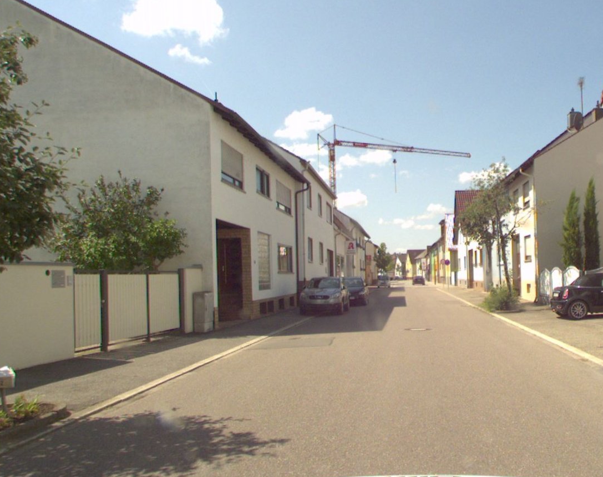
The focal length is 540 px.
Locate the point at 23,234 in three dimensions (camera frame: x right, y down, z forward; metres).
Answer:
(-2.98, -0.02, 6.75)

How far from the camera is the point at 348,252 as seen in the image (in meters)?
48.6

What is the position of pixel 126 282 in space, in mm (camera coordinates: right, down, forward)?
(-3790, 1035, 13232)

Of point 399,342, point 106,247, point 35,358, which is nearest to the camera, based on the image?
point 35,358

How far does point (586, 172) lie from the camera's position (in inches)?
925

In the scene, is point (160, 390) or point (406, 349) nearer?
point (160, 390)

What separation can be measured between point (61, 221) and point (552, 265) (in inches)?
874

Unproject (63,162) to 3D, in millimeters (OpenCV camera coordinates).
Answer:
(-2671, -853, 7071)

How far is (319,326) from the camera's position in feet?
56.9

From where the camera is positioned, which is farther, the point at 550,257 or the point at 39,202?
the point at 550,257

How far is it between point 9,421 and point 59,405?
0.55 metres

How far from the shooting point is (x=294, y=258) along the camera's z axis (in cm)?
2741

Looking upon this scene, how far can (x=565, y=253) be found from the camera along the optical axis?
22.5 m

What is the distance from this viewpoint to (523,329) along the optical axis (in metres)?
13.8

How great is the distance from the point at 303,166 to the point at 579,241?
14.5 meters

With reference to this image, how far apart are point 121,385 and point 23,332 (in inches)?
102

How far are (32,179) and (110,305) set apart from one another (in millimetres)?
6420

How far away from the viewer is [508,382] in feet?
22.6

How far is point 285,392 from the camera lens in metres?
7.23

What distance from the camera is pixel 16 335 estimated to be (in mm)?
10053

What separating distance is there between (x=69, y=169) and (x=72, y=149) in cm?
24

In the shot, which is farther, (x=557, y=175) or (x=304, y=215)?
(x=304, y=215)

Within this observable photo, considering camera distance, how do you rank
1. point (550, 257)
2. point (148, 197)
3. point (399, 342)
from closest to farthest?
point (399, 342)
point (148, 197)
point (550, 257)
